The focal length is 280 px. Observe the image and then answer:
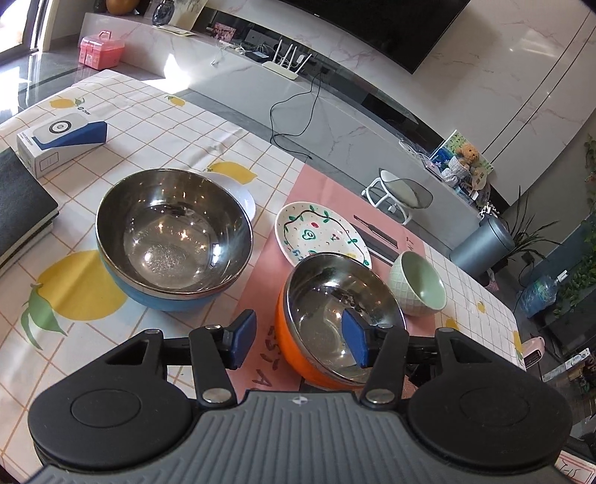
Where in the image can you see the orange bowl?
[335,320]

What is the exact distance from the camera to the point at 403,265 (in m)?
0.366

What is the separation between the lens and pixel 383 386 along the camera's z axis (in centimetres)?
6.4

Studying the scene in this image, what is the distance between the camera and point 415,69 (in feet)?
3.701

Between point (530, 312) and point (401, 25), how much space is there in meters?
2.404

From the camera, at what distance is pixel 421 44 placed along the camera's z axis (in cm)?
102.3

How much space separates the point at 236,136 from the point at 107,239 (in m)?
0.323

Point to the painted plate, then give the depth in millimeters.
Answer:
[320,233], 370 millimeters

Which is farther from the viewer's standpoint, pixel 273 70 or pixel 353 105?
pixel 353 105

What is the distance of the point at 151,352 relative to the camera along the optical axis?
7.7 cm

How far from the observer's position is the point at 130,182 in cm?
18.8

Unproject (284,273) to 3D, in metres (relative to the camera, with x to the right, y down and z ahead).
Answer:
(-0.015, 0.027, 0.302)

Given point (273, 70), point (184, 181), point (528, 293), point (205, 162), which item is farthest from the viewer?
point (528, 293)

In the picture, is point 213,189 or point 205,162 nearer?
point 213,189

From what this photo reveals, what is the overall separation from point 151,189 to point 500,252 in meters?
1.656

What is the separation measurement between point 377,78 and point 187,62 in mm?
1063

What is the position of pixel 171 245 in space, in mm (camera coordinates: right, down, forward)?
(-104, -3, 211)

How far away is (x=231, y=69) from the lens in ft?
3.939

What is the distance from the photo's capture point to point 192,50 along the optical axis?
1.144 m

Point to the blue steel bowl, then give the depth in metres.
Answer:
(173,238), 0.214 metres
